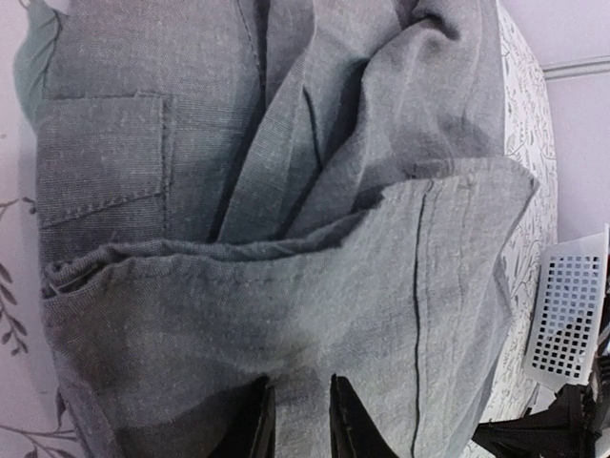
Measured from the camera, the spot at pixel column 229, row 390 is 79 mm away.
The estimated depth of the spot at pixel column 457, row 295 from the camera is 132 mm.
The distance from the camera to the spot at pixel column 281, row 168 comes out to 85 mm.
Out of the spot at pixel column 547, row 127 and the spot at pixel column 271, row 403, the one further from the camera is the spot at pixel column 547, row 127.
The range from the camera to the spot at pixel column 369, row 74 is 96 mm.
The spot at pixel column 103, row 21 lies at roughly 54 mm from the camera.
